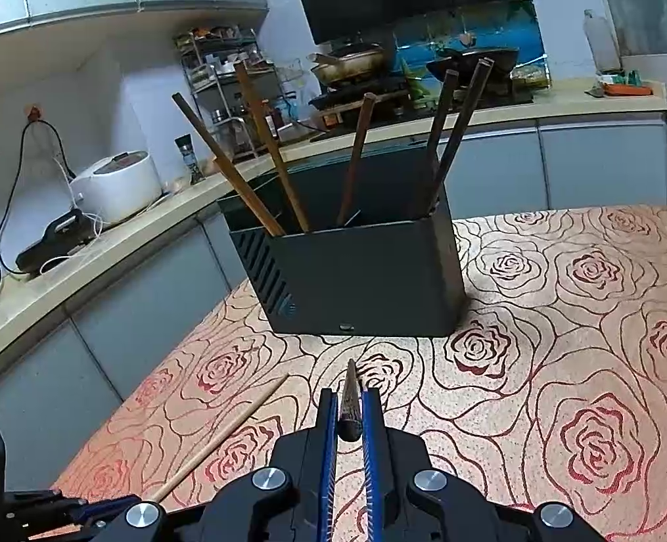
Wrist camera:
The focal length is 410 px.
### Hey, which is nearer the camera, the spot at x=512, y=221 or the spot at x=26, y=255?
spot at x=512, y=221

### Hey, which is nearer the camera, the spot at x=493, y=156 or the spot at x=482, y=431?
spot at x=482, y=431

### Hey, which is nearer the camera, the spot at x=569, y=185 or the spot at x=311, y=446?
spot at x=311, y=446

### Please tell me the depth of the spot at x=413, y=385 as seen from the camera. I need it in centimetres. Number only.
30.7

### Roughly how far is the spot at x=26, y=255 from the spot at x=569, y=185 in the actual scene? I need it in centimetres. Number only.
157.4

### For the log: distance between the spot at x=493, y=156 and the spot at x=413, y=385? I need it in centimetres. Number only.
92.7

